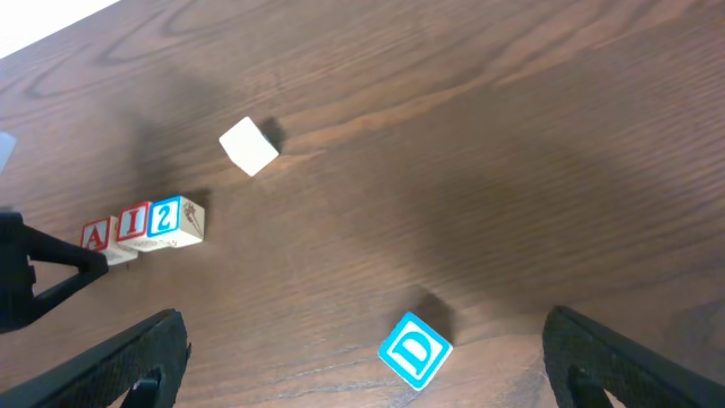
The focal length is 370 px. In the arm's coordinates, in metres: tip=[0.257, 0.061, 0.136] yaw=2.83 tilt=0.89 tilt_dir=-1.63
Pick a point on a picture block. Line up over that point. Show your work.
Picture block: pixel (175, 213)
Going straight down, the gripper lands at: (422, 353)
Gap right in the image ≈ -0.181 m
Gap up in the image ≈ 0.098 m
Image right, in the arm's axes = (cos(yaw), sin(yaw)) = (cos(2.83), sin(2.83)) = (-0.952, 0.307)
Image up, in the arm's axes = (-sin(yaw), cos(yaw)) = (-0.307, -0.952)
Move = gap right × image right + gap up × image up = -0.181 × (-0.952, 0.307) + 0.098 × (-0.307, -0.952) = (0.142, -0.149) m
New position = tip + move = (0.257, 0.061) + (0.142, -0.149) = (0.399, -0.088) m
Length of the move = √(0.142² + (-0.149)²) = 0.206 m
Lined up to begin with (within 0.02 m)? 0.206 ≥ 0.02, so no
